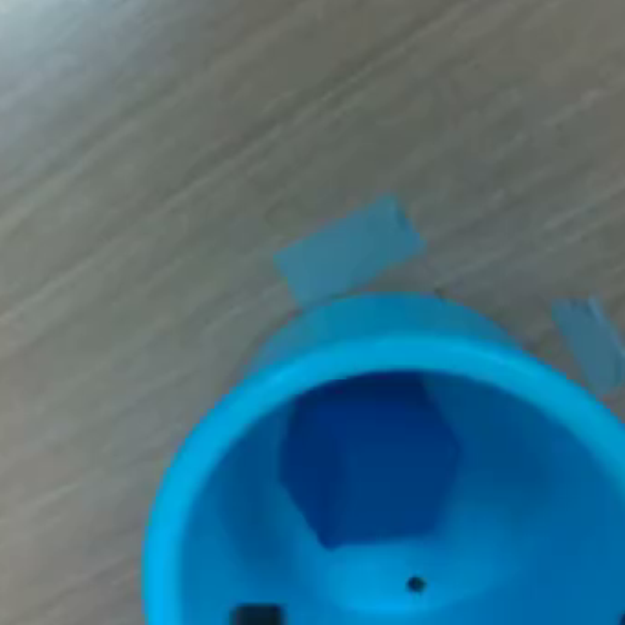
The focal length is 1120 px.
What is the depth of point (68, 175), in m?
0.274
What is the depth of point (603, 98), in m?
0.258
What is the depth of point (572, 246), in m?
0.267
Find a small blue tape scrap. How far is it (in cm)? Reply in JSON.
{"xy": [372, 239], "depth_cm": 27.1}
